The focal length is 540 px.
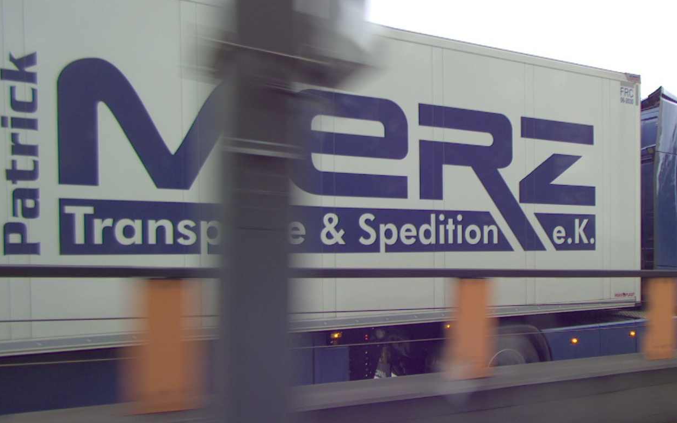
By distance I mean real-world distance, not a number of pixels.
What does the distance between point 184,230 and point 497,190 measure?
3.25 metres

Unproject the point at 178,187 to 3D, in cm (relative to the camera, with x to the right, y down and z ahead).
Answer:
(-131, -18, 470)

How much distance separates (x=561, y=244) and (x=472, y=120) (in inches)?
70.9

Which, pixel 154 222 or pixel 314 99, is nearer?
pixel 314 99

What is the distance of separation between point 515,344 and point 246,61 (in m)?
4.64

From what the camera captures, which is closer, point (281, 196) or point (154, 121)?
point (281, 196)

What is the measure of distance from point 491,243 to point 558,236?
95 centimetres

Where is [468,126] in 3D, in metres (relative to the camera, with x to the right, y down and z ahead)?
(1.39, -0.87, 5.66)

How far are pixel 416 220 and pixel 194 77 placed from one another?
132 inches

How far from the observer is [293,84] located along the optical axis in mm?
2393

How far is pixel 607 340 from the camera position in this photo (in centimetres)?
625

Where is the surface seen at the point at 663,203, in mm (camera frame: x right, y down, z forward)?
(4472, -122, 6916)

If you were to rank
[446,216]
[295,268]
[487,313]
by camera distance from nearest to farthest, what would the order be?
[295,268] → [487,313] → [446,216]

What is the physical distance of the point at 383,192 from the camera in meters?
5.32

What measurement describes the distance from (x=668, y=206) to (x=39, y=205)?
23.6 feet

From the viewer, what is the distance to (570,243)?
6104 mm

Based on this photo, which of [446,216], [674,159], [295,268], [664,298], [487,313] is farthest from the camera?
[674,159]

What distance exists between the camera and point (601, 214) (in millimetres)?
7015

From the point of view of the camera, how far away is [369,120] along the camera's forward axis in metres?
5.28

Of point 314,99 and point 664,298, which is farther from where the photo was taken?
point 664,298

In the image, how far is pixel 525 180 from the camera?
5943 millimetres

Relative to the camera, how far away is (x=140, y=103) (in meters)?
4.63

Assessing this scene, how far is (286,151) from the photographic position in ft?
7.70
